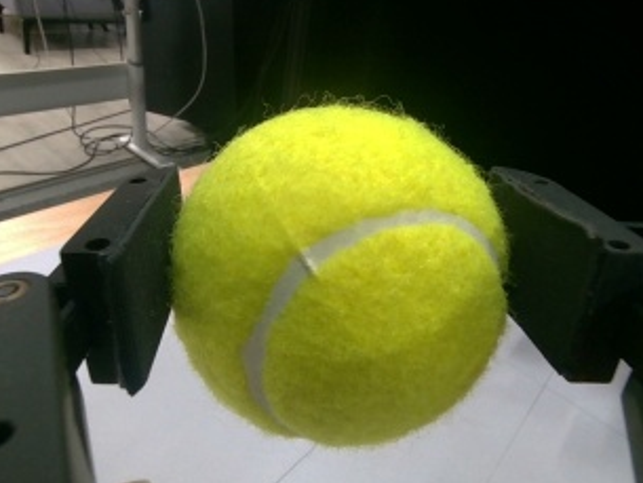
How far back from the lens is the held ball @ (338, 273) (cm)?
It's 6 centimeters away.

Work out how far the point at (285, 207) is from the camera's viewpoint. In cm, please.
Roughly 6 centimeters from the viewpoint.

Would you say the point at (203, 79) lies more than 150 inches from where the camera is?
no

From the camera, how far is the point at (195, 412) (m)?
Close to 0.30 meters.

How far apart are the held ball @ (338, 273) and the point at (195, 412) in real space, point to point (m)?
About 0.28 meters, straight-line.

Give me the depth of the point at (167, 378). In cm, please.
Approximately 32 centimeters.

